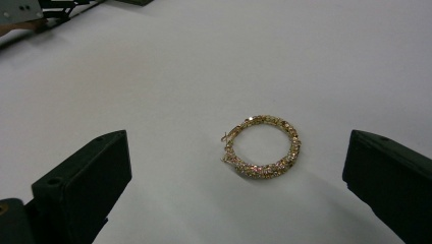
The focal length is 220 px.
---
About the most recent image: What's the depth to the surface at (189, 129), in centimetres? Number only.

16.3

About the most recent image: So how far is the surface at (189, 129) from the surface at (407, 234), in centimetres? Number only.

12.6

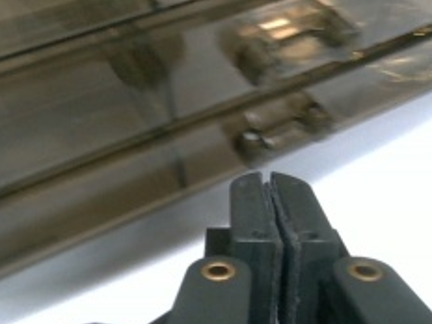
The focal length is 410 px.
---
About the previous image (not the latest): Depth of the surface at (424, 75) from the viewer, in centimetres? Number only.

14.5

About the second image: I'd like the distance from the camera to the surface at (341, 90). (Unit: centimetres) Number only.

14.8

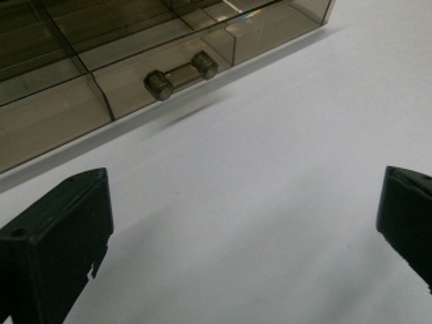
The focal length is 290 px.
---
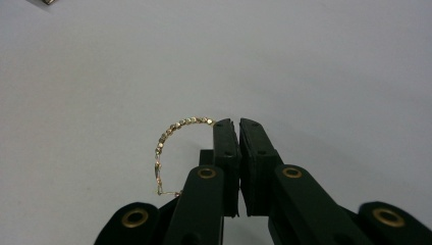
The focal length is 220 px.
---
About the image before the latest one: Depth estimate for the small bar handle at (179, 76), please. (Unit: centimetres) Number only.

13.6

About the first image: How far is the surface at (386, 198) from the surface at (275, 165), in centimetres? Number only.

5.8

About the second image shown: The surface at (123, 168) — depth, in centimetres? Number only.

12.2

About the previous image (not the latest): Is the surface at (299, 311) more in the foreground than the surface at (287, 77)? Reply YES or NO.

YES.

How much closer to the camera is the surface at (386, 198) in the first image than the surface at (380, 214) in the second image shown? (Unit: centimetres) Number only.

7.1

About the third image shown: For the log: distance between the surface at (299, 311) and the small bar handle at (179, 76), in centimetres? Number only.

10.8

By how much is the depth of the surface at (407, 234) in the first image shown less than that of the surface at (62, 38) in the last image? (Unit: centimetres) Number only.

16.0

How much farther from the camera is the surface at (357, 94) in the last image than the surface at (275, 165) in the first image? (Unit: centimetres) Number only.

3.4

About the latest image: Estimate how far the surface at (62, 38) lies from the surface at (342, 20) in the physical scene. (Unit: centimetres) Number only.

27.1

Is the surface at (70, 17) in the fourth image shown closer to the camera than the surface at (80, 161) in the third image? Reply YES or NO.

NO.

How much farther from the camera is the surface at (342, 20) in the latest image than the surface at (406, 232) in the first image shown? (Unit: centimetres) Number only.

12.9

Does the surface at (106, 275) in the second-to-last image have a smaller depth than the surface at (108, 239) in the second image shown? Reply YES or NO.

YES.

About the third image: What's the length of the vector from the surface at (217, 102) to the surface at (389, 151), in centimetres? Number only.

8.9

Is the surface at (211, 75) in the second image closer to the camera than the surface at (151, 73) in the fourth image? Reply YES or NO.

YES.

